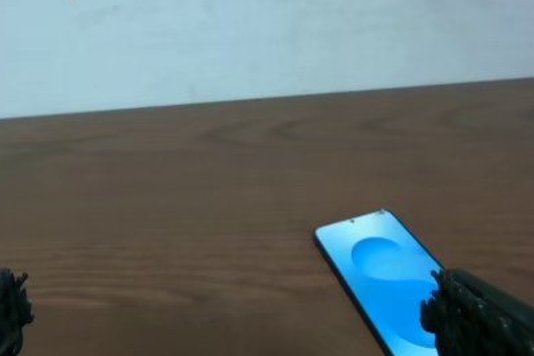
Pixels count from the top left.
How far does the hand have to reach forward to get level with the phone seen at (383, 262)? approx. 18.9 centimetres
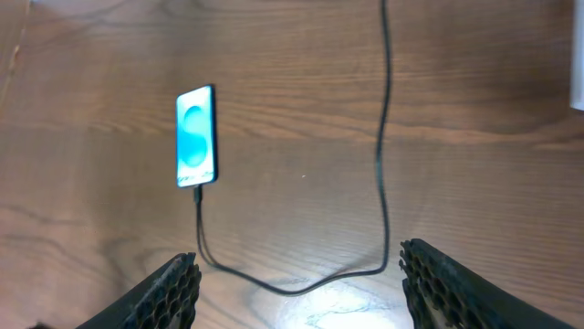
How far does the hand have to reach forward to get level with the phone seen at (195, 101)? approx. 40.4 centimetres
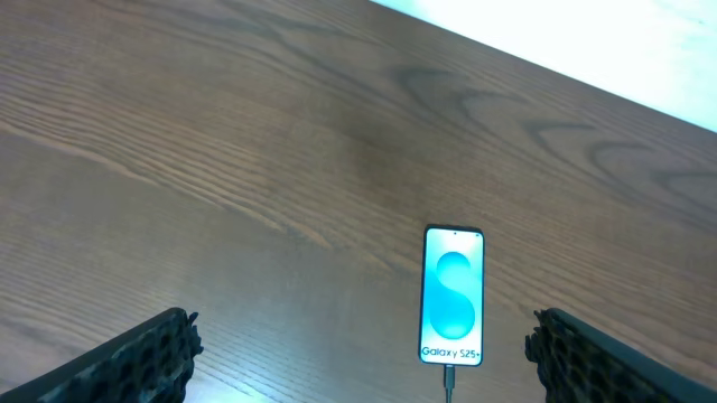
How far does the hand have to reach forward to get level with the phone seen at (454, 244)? approx. 30.7 centimetres
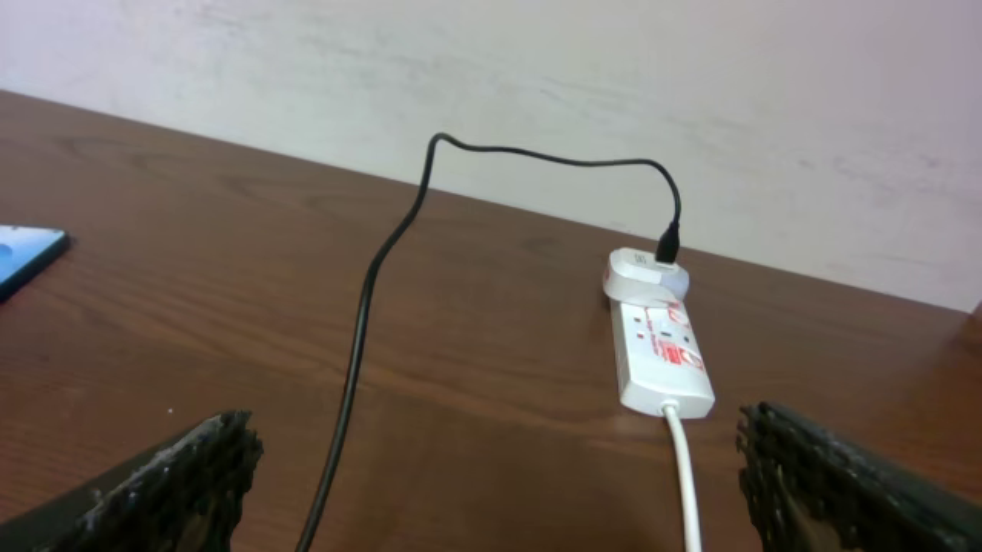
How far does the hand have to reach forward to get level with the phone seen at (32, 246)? approx. 26.9 centimetres
